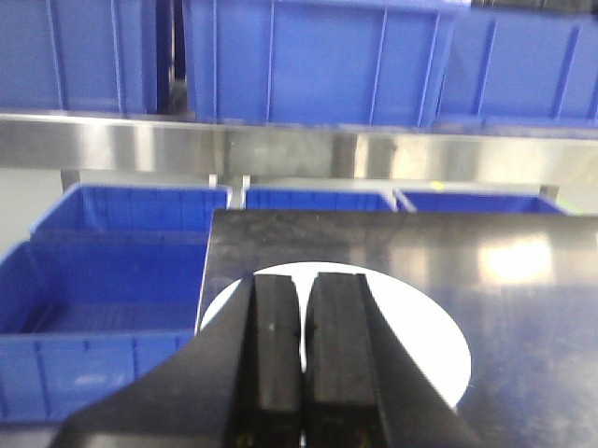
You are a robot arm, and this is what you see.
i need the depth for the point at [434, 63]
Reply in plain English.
About 587 mm from the camera.
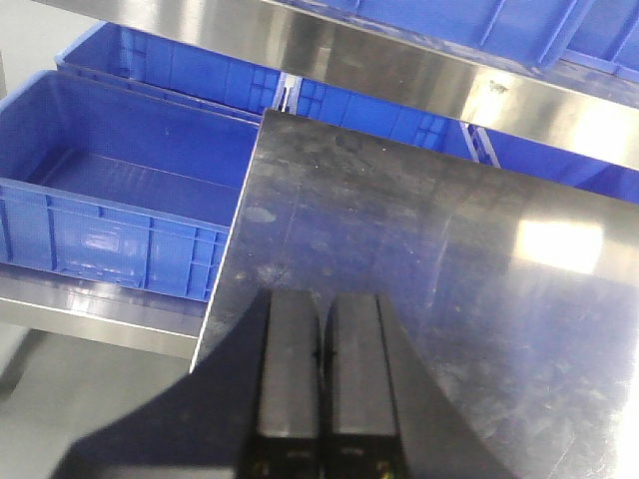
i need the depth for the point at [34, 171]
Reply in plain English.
About 909 mm from the camera.
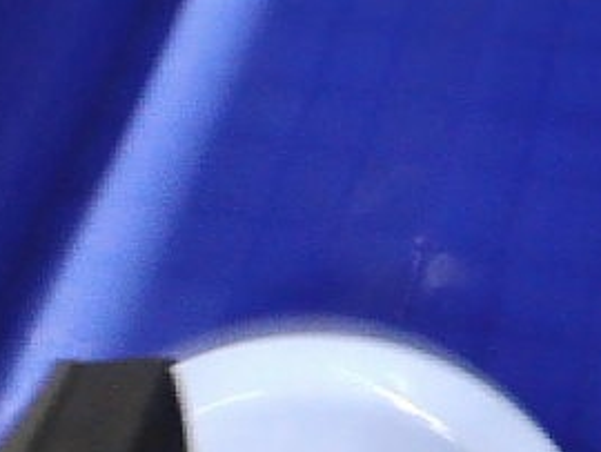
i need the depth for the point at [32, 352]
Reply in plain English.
About 418 mm from the camera.
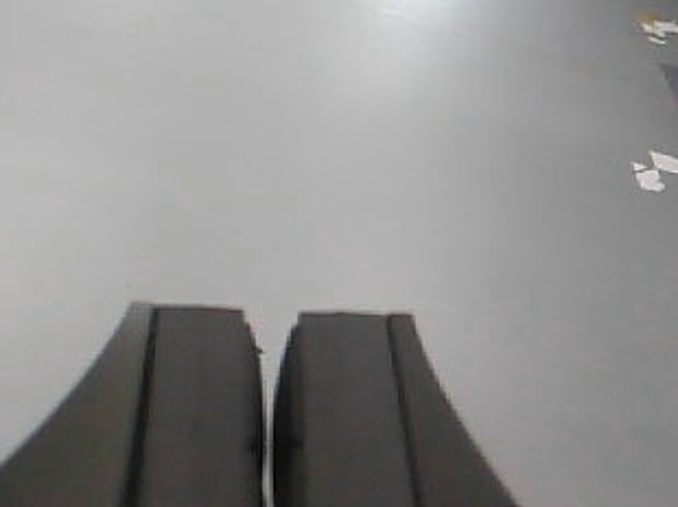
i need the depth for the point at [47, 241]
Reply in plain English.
About 1419 mm from the camera.
